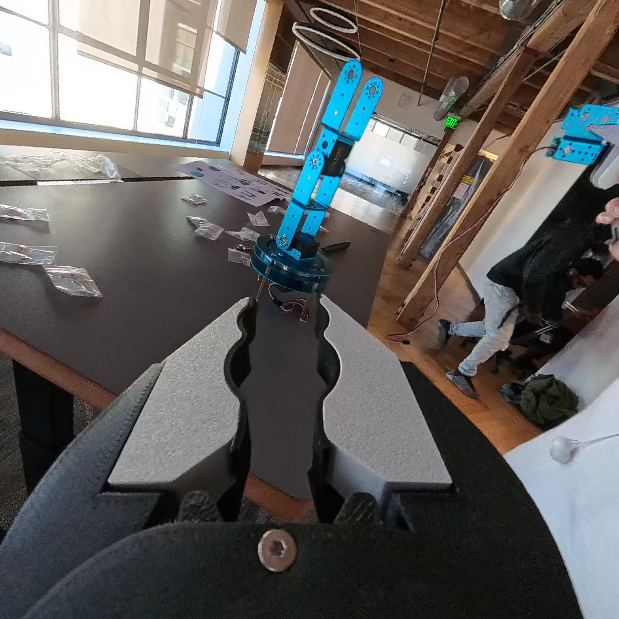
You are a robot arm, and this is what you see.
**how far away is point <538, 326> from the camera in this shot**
approx. 334 cm

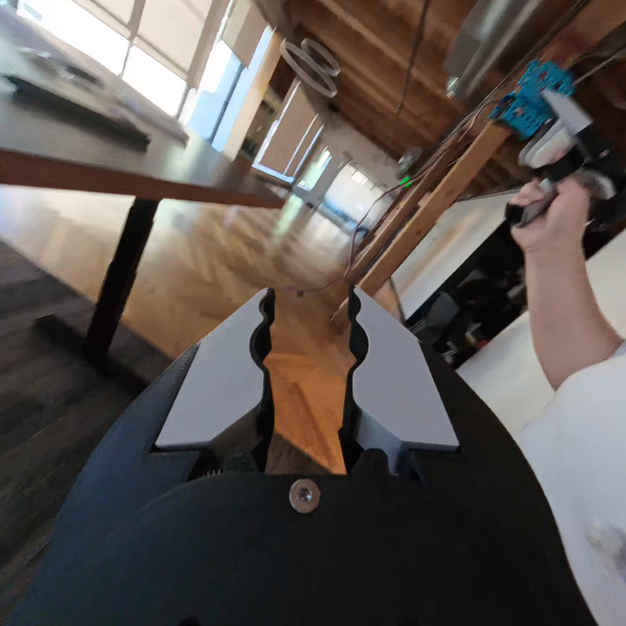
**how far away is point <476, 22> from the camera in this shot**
approx. 215 cm

